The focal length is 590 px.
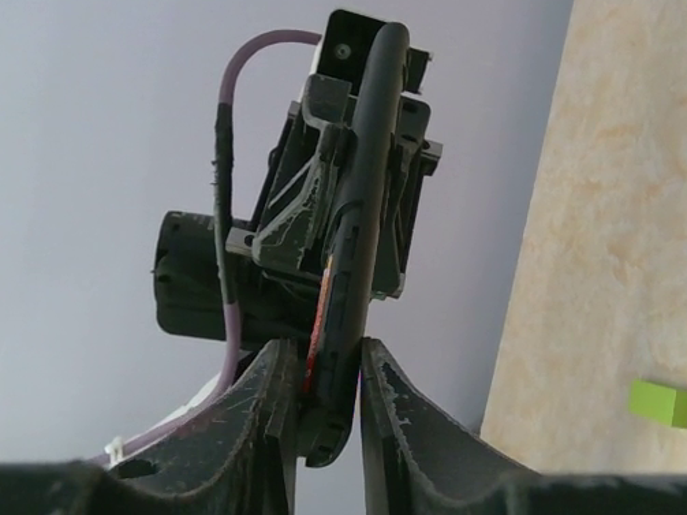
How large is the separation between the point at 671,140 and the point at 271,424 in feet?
1.534

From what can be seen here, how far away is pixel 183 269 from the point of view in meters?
0.325

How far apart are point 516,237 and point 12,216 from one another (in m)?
0.622

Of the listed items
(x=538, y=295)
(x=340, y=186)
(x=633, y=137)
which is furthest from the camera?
(x=538, y=295)

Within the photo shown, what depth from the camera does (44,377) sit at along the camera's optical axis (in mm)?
723

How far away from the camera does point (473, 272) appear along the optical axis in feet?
2.514

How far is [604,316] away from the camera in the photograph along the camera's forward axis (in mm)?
512

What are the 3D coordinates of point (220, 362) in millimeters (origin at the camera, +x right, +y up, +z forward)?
(-154, -132, 739)

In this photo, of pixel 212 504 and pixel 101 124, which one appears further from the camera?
pixel 101 124

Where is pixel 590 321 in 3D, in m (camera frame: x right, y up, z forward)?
(0.225, -0.058, 0.534)

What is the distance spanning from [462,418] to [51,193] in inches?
23.27

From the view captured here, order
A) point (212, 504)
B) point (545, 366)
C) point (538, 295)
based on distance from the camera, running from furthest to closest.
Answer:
point (538, 295), point (545, 366), point (212, 504)

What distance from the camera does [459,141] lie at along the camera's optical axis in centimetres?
74.4

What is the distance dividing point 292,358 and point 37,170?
0.670 metres

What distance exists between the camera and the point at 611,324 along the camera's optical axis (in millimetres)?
501

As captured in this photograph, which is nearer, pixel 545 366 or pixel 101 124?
pixel 545 366

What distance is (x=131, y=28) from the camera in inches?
27.02

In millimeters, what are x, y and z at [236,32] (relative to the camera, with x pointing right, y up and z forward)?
(-126, 266, 700)

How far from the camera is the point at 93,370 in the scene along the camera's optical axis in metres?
0.729

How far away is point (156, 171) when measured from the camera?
2.324 ft

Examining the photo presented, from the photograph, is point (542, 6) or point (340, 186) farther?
point (542, 6)

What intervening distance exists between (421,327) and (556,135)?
285 mm

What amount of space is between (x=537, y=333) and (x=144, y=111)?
1.689 ft
